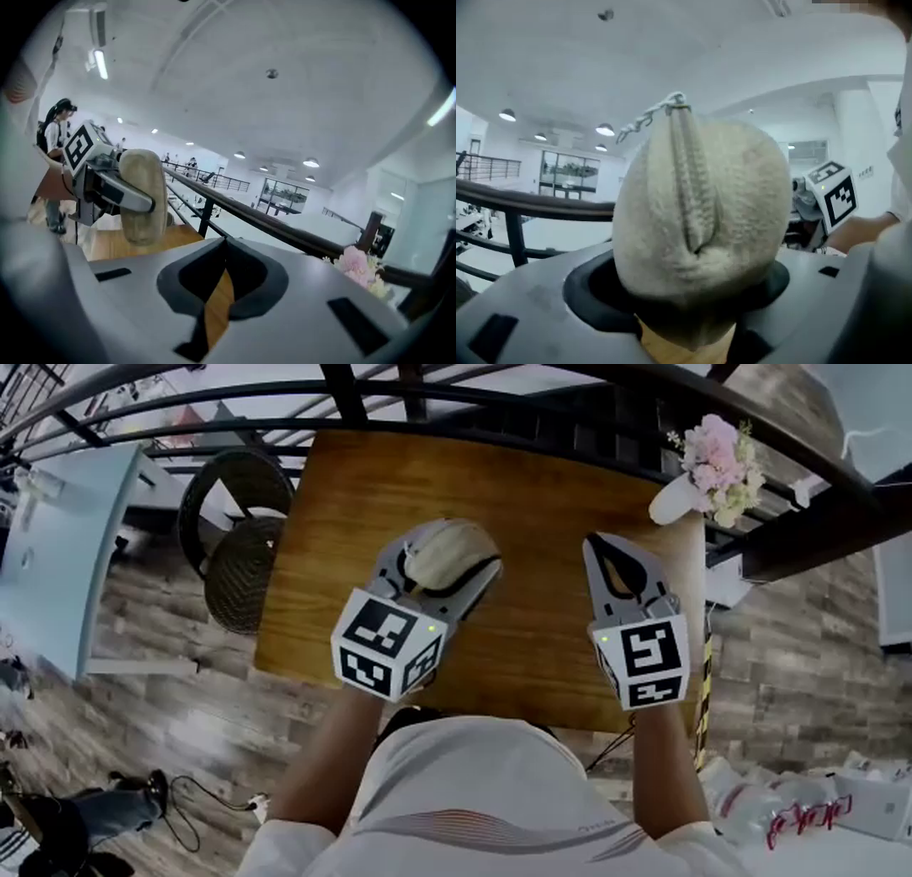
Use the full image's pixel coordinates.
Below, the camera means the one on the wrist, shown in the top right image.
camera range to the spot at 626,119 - 395.4 cm
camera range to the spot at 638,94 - 290.9 cm
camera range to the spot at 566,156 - 444.5 cm
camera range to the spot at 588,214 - 39.1 cm
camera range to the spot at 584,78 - 204.1 cm
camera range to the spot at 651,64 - 203.6 cm
